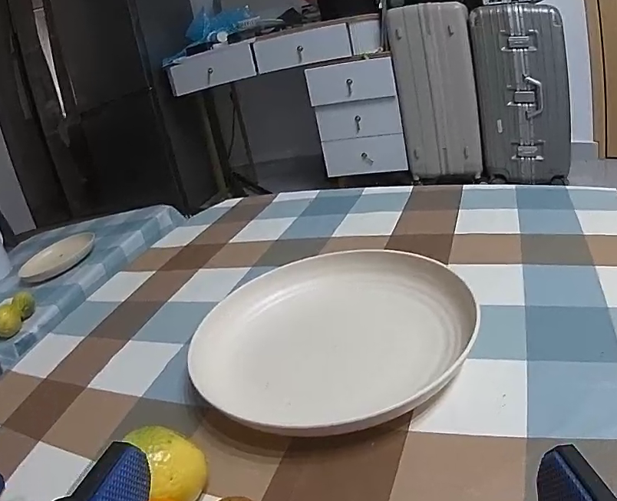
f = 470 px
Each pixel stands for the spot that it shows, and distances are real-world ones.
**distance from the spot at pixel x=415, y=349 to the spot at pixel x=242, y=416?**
Looks like 125 millimeters.

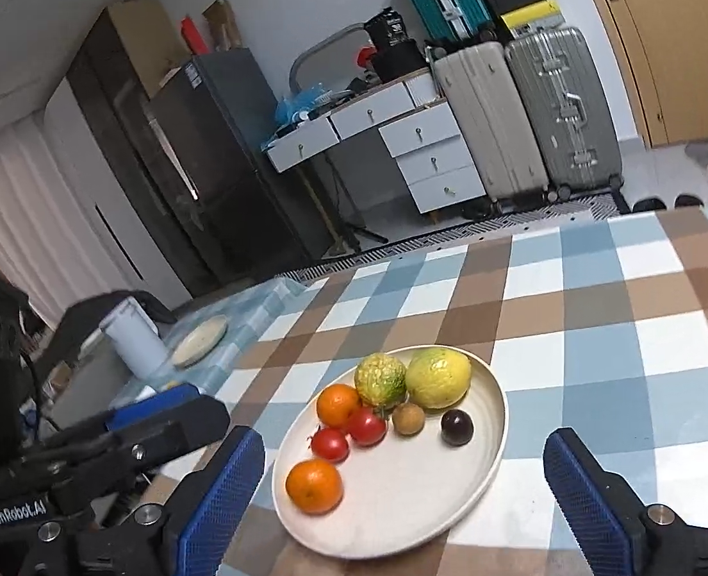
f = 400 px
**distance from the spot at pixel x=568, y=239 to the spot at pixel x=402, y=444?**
Looks like 328 millimeters.

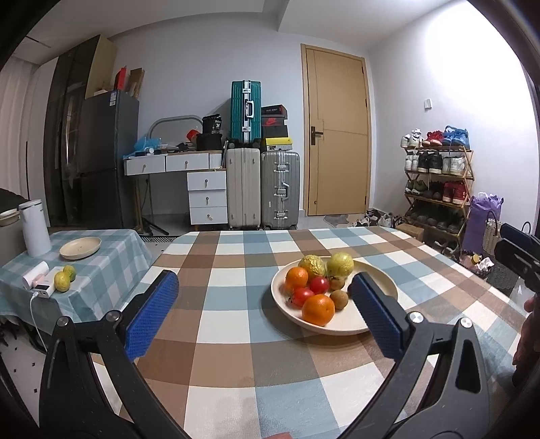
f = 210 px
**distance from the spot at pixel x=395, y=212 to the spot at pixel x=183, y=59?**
Looks like 3555 millimeters.

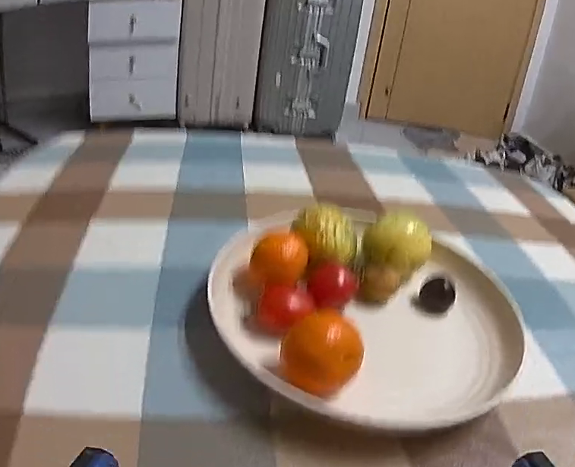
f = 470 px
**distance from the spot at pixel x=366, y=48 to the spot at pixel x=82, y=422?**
Looks like 2667 millimeters.

